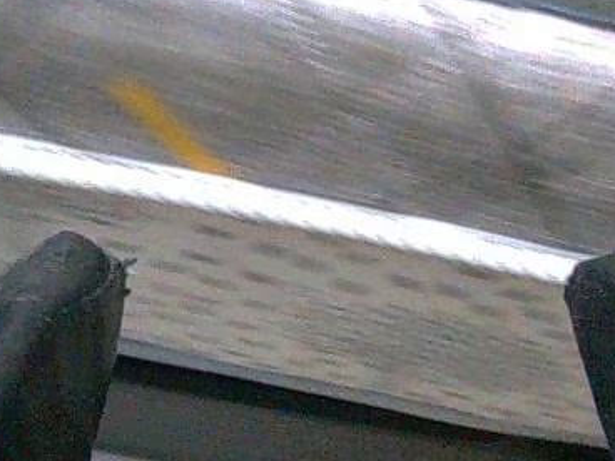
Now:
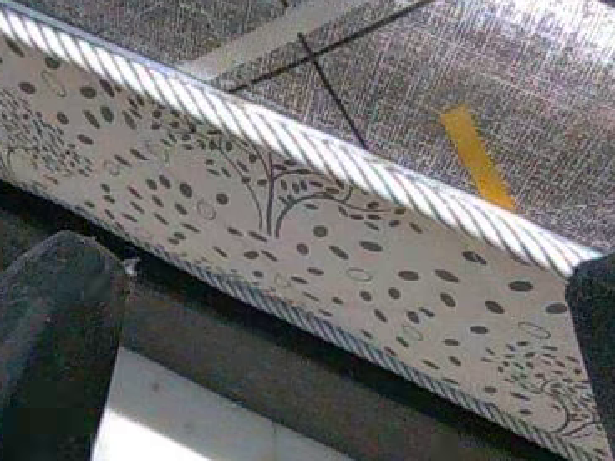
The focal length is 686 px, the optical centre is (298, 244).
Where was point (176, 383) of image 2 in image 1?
hidden
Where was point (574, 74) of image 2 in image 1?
[218, 24]
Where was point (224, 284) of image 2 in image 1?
hidden
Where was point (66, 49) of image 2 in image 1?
out of view
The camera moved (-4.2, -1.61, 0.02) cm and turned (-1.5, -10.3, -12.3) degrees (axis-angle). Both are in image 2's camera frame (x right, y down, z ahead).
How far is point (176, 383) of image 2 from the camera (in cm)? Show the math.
In image 1: hidden, so can't triangulate
Depth ≈ 57.2 cm
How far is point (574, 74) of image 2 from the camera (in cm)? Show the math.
In image 1: (218, 24)
Lens distortion: small
Without the rotation = (218, 24) rotated by (1.5, 10.3, 12.3) degrees = (392, 5)
Disparity in x = 392 - 574 = -182 px
Pixels from centre = 392 - 298 = 94 px
Depth = (focal length * move right - pixels from centre * move ahead) / disparity = (686 * (-4.2) - 94 * 0.02) / (-182) = (-2881.2 - 1.88) / (-182) = -2883.08 / (-182) = 15.8 cm
